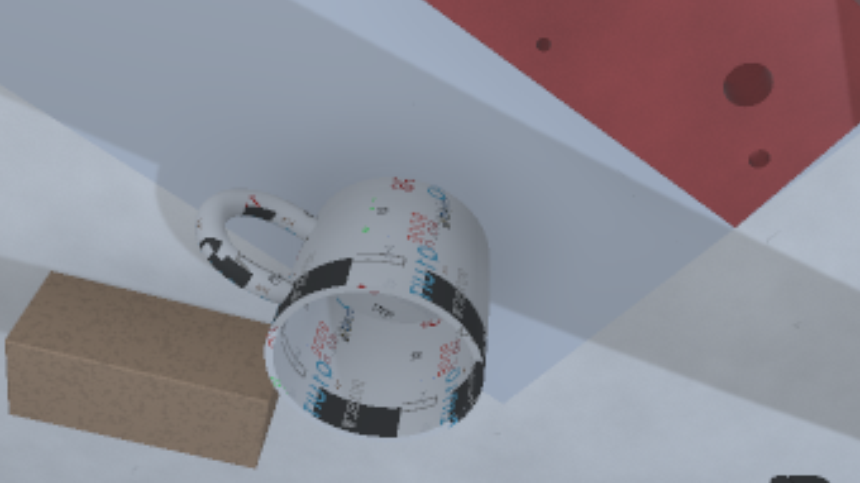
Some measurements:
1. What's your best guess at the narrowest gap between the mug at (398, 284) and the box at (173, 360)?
2.9 cm.
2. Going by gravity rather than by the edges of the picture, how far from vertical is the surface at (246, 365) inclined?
0 deg.
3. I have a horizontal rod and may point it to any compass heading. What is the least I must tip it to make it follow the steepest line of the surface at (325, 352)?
89 deg.
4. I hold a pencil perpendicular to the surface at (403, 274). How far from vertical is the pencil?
90 deg.
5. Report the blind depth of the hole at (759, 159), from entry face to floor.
0.4 cm.
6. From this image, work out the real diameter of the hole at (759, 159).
0.7 cm.
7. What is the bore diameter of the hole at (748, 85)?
1.5 cm.
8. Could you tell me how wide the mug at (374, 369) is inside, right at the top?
7.1 cm.
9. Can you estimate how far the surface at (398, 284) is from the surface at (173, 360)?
12.5 cm.
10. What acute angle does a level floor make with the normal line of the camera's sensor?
52 deg.
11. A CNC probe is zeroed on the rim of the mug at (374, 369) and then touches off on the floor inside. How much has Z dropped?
6.1 cm.
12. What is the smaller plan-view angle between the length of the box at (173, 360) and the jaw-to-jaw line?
18 deg.
